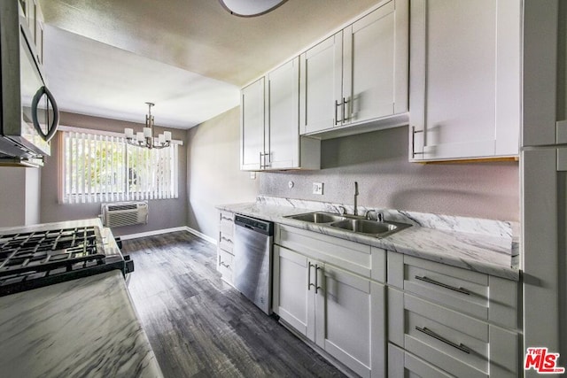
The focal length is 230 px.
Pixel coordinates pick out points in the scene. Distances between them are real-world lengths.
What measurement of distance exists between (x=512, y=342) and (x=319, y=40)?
2.19 metres

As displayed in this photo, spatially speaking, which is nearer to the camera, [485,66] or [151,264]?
[485,66]

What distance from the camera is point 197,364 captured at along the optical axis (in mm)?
1570

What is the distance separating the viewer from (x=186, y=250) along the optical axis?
3.98 m

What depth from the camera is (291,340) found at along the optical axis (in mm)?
1797

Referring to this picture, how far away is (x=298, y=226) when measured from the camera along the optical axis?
1.74m

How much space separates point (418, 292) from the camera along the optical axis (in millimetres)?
1133

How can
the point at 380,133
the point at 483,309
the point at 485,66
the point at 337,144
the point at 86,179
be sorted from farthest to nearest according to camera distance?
the point at 86,179 > the point at 337,144 > the point at 380,133 > the point at 485,66 > the point at 483,309

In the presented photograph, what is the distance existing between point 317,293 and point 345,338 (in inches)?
12.2

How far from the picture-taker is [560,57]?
76 centimetres

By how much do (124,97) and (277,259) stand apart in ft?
10.7

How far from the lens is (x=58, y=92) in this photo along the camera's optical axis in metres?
3.07

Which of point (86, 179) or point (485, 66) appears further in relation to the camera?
point (86, 179)

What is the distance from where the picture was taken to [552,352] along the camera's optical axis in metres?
0.80

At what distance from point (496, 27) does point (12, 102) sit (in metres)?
1.88

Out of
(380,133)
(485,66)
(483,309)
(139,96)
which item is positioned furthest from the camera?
(139,96)

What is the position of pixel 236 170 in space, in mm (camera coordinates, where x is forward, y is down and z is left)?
(3754, -308, 769)

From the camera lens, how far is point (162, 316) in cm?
210

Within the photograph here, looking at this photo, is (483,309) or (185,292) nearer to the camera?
(483,309)

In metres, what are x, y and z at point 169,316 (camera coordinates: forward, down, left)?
(2.10, 1.18, 1.05)

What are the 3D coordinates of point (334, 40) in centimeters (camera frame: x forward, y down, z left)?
(178, -117, -40)

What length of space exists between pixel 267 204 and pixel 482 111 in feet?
7.43

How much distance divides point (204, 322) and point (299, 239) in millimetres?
1176
